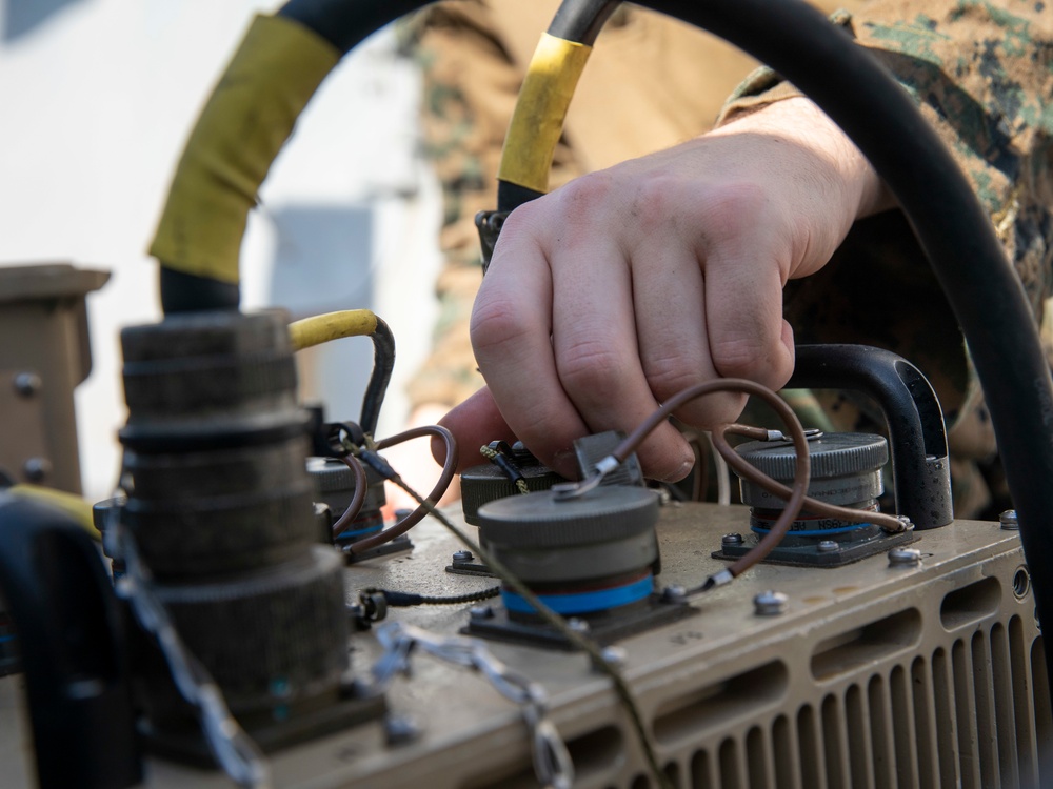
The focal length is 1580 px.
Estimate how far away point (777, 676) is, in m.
0.511
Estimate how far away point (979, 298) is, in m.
0.527
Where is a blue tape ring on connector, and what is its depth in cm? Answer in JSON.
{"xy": [583, 599], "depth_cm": 50.3}
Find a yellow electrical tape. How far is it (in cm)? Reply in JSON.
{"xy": [238, 146], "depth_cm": 45.2}
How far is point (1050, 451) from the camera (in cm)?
53.5
